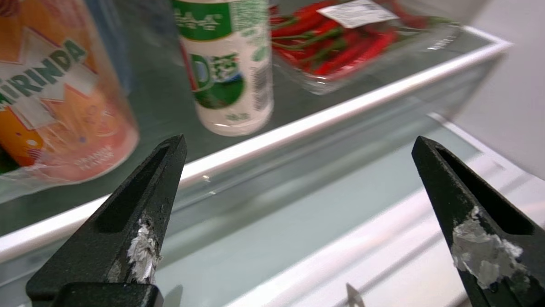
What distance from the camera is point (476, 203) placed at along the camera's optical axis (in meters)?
0.080

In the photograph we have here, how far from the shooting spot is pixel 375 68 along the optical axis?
0.257 m

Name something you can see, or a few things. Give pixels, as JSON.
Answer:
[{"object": "white bottle", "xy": [227, 61]}, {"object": "orange Mirinda bottle", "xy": [51, 94]}, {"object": "glass shelf", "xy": [302, 121]}]

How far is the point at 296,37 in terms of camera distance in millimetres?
293

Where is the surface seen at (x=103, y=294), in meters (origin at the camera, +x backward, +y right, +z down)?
(-0.059, -0.033, 0.028)

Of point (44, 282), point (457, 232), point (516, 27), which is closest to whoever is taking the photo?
point (44, 282)

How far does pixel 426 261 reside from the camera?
237 mm

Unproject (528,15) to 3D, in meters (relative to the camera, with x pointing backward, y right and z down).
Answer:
(-0.235, 0.202, -0.109)

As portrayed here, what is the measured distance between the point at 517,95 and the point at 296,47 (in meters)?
0.201

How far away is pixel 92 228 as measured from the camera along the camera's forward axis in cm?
7.4

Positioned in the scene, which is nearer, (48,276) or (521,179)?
(48,276)

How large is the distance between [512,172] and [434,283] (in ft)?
0.505

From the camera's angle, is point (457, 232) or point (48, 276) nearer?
point (48, 276)

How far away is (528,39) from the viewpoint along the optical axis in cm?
24.0

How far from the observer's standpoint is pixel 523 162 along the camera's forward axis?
10.92 inches

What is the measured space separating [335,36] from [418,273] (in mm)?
220

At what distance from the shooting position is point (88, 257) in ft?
0.215
